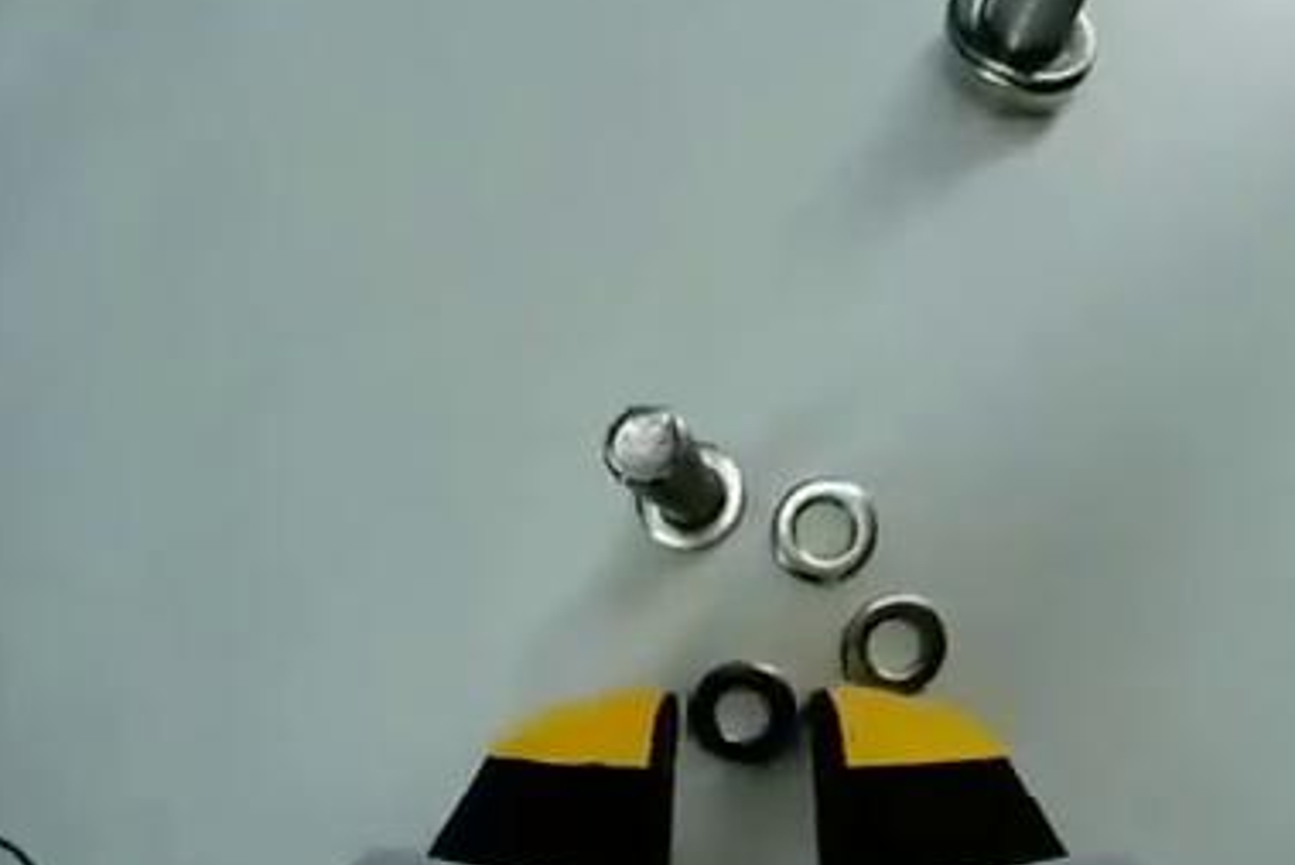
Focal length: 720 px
How much jaw opening does the small steel washer seen at (x=818, y=494) require?
About 1.9 centimetres.
How far do you reckon the small steel washer seen at (x=818, y=494) is from the silver washer seen at (x=661, y=528)?
Best guess: 2.9 centimetres.
Depth to the small steel washer seen at (x=818, y=494), please.
It's roughly 13.0 centimetres from the lens.
How far from the camera would you say the silver washer seen at (x=661, y=528) is?
It's about 12.9 centimetres away.
